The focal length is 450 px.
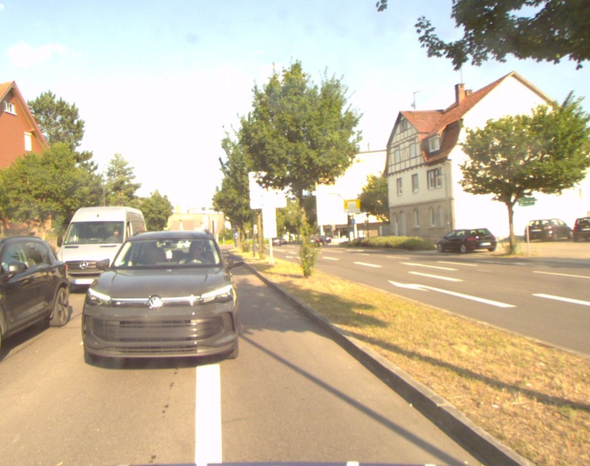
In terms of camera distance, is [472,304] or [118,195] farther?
[118,195]

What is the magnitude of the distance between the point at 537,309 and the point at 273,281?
6920mm

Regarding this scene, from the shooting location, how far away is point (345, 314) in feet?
27.8

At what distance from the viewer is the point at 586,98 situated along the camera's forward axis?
23344 mm

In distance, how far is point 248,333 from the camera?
24.3 ft

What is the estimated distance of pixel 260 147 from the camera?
12.6 m

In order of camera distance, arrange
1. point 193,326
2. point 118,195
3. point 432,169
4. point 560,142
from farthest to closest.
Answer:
point 118,195, point 432,169, point 560,142, point 193,326

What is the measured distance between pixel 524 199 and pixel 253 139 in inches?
652

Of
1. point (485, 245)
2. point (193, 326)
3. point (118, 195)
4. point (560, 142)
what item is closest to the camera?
point (193, 326)

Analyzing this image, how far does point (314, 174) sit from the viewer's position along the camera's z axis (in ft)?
40.1

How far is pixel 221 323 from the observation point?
15.4 feet

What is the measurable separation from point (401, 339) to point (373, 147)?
3132 inches

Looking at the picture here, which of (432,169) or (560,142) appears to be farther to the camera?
(432,169)

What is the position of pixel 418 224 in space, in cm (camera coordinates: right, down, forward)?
(1011, -68, 4177)

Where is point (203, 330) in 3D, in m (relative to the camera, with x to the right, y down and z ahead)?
(-0.99, 1.02, 4.59)

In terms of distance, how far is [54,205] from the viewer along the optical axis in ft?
73.7

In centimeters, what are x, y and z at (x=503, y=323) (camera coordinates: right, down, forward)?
(337, 154, 844)

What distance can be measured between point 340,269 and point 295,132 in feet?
29.3

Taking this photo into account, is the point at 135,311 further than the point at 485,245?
No

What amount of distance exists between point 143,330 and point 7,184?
74.2 ft

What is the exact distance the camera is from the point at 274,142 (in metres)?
12.2

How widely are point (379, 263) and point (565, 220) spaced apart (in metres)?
20.8

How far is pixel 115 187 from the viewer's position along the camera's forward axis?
47.9 meters
